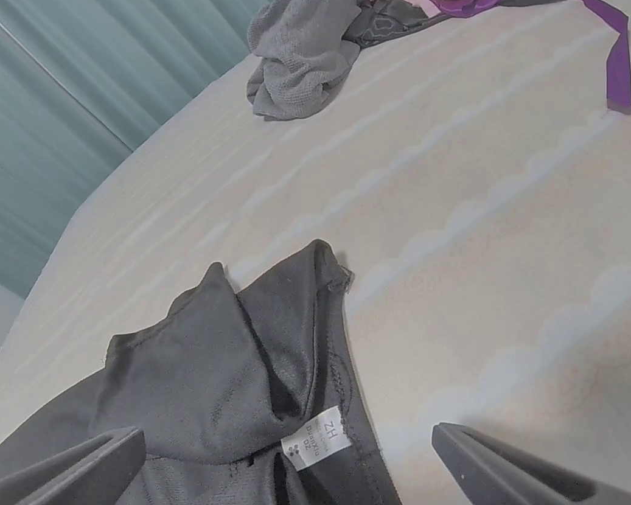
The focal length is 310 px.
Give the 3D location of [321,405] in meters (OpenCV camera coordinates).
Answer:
(0.004, 0.069, 0.133)

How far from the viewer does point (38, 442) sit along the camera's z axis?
0.213 metres

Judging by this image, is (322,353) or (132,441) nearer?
(132,441)

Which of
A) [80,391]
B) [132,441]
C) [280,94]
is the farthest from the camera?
[280,94]

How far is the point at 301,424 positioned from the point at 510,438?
84 millimetres

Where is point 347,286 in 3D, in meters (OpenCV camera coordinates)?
(0.018, 0.019, 0.174)

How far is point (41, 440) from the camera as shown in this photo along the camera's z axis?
210 mm

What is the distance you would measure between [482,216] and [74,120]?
183.2cm

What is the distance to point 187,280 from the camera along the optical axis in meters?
0.265

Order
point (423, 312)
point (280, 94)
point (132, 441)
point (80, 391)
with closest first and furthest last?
point (132, 441)
point (423, 312)
point (80, 391)
point (280, 94)

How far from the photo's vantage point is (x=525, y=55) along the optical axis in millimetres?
220

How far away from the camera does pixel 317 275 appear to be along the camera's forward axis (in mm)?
174

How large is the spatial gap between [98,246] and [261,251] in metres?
0.507

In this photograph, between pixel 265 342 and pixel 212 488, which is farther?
pixel 265 342

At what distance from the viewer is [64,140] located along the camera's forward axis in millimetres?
1311

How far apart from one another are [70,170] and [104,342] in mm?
1685

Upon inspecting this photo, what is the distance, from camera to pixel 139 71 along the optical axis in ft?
4.063

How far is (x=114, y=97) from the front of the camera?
1.272 m

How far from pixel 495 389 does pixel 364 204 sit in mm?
136

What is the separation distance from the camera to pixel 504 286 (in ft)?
0.424

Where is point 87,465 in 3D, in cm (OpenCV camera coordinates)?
(-5.2, 4.9, 5.2)

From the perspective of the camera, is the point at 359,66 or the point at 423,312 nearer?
the point at 423,312

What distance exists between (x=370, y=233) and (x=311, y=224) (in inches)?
1.98
